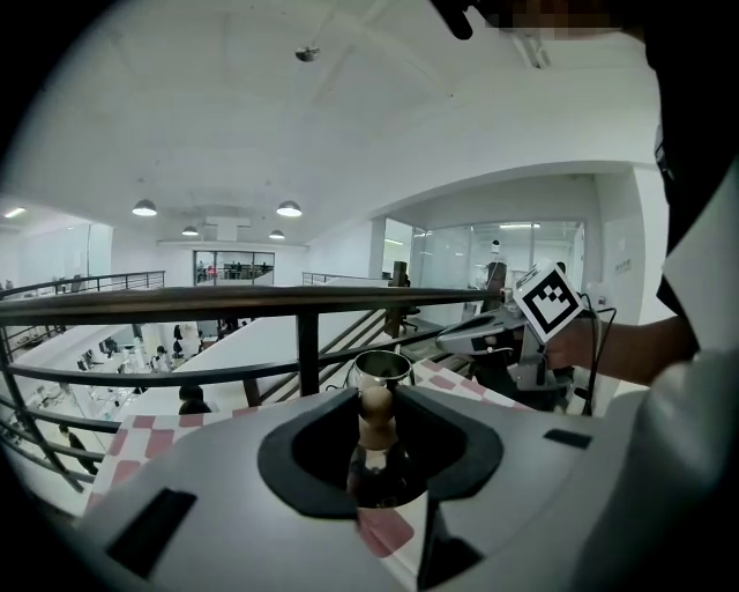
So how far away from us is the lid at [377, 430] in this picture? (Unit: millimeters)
103

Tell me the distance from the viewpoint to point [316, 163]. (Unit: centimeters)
270.3

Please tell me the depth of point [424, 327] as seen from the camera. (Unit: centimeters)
355.3

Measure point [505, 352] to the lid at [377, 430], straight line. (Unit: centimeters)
19.3

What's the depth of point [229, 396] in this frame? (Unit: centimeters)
138.2

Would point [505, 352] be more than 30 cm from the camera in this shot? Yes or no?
no

